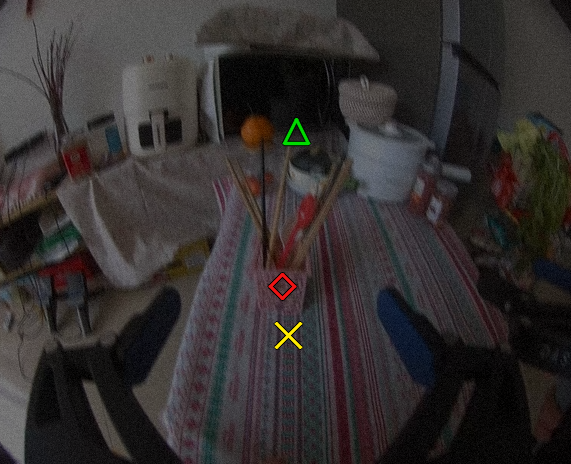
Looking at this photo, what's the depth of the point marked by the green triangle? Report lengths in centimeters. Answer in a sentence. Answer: The distance between the lens and the point marked by the green triangle is 74.5 cm.
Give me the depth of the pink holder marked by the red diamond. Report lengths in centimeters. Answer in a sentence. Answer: Relative to the camera, the pink holder marked by the red diamond sits at a depth of 31.4 cm.
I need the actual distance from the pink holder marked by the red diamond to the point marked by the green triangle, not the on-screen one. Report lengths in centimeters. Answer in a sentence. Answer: The pink holder marked by the red diamond and the point marked by the green triangle are 60.0 cm apart.
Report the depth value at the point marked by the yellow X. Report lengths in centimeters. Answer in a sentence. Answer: Seen from the camera, the point marked by the yellow X lies at a depth of 32.1 cm.
